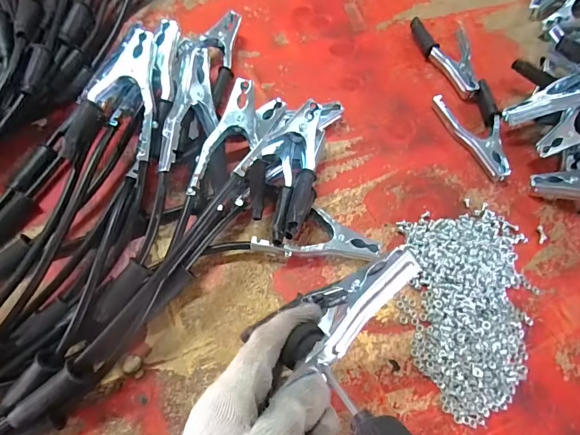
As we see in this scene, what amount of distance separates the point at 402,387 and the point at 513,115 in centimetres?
35.8

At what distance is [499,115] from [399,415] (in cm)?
38.6

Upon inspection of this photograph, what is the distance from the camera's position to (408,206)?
0.444 meters

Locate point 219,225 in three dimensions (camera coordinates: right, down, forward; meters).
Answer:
(-0.072, 0.009, 0.403)

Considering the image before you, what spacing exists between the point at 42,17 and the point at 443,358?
0.619 meters

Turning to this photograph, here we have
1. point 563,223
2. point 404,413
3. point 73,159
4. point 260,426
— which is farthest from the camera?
point 563,223

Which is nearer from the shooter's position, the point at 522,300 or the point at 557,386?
the point at 557,386

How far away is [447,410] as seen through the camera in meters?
0.350

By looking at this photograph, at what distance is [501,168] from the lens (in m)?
0.448

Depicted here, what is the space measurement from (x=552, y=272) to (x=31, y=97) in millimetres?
648

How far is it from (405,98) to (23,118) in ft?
1.580

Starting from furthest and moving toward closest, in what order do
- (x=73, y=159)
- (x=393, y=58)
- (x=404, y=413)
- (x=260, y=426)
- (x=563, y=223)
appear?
(x=393, y=58) > (x=563, y=223) > (x=73, y=159) > (x=404, y=413) > (x=260, y=426)

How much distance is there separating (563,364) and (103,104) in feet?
1.807

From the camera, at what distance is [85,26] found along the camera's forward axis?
52.4 centimetres

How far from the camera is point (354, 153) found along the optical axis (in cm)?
48.2

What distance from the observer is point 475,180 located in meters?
0.464

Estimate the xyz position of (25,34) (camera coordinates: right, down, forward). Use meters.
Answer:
(-0.301, -0.209, 0.468)

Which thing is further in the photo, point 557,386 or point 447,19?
point 447,19

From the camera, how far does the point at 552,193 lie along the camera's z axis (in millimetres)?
445

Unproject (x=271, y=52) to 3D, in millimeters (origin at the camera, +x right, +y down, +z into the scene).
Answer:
(-24, -236, 557)

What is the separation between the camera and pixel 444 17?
1.963 ft

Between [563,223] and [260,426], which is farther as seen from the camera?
[563,223]

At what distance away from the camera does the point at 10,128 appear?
0.478m
